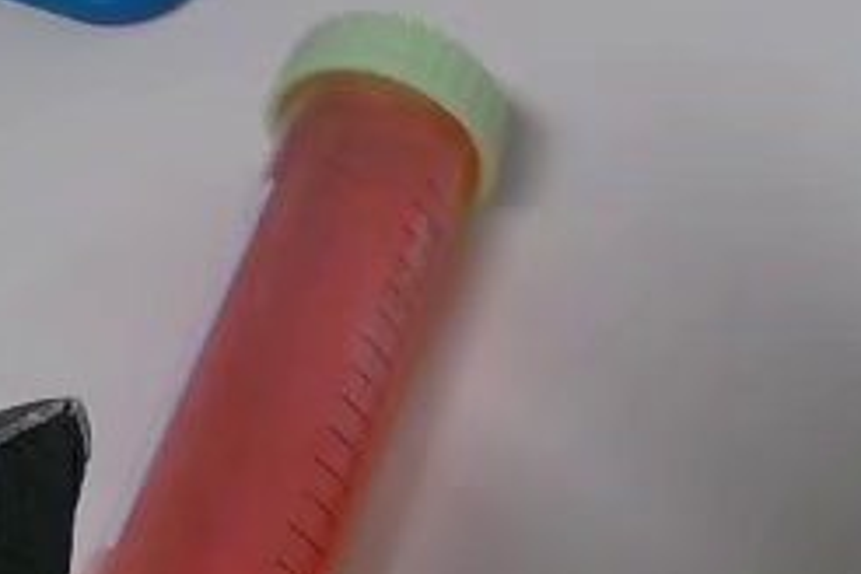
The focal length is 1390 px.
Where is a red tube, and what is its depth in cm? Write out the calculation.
Pixel: (309, 467)
Opposite edges: (173, 409), (374, 482)
Apparent span = √((374 − 173)² + (482 − 409)²) = 214 px
Actual span ≈ 2.6 cm
Depth = focal length × actual span ÷ apparent span = 1390 × 2.6 ÷ 214 = 16.9 cm
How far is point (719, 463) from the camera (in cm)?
19.0
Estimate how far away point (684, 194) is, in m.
0.214
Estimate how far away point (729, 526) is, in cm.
18.5
